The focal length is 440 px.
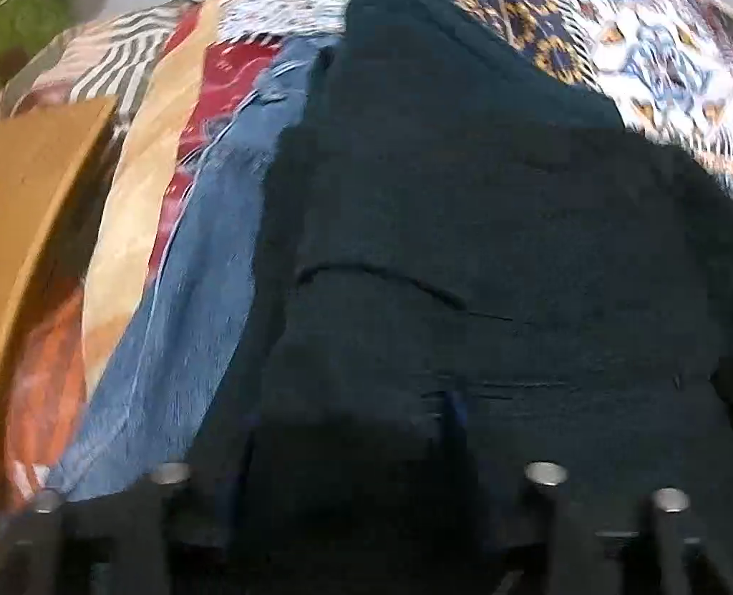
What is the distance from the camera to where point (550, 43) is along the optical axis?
0.862ft

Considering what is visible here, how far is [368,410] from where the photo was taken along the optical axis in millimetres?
104

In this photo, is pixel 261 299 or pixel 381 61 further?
pixel 381 61

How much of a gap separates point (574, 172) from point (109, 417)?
19.0 centimetres

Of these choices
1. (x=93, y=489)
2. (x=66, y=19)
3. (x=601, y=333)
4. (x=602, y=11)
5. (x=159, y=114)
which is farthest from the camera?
(x=66, y=19)

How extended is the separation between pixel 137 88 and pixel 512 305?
15.09 inches

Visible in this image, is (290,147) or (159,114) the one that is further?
(159,114)

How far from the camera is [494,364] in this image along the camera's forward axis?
12.3cm

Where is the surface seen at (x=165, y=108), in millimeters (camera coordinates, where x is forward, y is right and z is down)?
(238, -126, -118)

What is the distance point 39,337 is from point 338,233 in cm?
24.4

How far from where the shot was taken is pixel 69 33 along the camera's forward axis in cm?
46.9

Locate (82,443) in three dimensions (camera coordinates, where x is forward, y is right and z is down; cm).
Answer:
(11.8, -9.3, 4.9)

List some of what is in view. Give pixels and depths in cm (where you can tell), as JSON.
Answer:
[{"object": "blue denim garment", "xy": [210, 277], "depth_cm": 13.1}, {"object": "patchwork bedspread", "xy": [711, 56]}]

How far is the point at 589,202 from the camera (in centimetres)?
15.5

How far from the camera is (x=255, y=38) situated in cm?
21.9

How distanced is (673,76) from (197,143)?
35.8cm

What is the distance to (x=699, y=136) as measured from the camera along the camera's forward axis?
0.240 meters

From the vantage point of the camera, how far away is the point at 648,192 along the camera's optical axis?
0.543 ft
